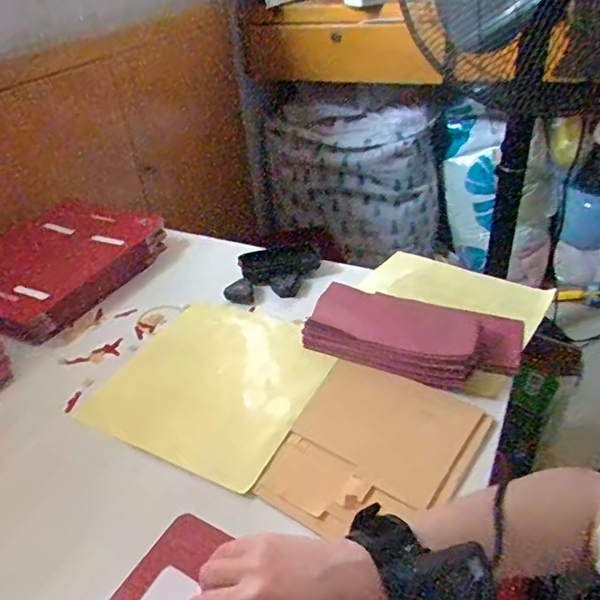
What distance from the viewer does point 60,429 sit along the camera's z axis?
518 millimetres

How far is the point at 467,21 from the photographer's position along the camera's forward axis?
86.4cm

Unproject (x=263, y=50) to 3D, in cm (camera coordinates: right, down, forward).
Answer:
(-10.0, -68.3, 145.3)

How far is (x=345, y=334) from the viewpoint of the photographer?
57.7 cm

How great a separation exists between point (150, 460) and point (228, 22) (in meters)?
1.21

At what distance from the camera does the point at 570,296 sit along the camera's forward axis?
4.763ft

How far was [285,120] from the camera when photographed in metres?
1.39

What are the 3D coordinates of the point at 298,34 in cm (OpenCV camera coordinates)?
(-0.3, -67.7, 135.0)

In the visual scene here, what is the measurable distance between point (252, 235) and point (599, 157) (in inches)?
37.46

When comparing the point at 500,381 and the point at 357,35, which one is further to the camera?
the point at 357,35

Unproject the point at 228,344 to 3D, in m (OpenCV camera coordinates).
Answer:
(-0.085, 0.053, 0.629)

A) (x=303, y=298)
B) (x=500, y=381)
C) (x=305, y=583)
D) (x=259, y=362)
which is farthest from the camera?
(x=303, y=298)

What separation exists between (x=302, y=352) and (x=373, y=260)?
1.04 m

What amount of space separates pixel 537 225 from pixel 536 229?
0.01m

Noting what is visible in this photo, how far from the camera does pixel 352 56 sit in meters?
1.33

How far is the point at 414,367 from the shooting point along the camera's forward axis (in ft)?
1.80

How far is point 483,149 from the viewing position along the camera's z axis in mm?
1399

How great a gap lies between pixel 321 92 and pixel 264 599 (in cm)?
126.2

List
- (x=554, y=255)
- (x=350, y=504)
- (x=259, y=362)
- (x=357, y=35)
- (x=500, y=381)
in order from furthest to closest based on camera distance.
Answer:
(x=554, y=255)
(x=357, y=35)
(x=259, y=362)
(x=500, y=381)
(x=350, y=504)

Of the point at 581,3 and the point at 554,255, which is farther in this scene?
the point at 554,255

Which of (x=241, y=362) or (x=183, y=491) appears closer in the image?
(x=183, y=491)

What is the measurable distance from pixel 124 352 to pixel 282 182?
95.6 centimetres

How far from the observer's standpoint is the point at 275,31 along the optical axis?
54.52 inches
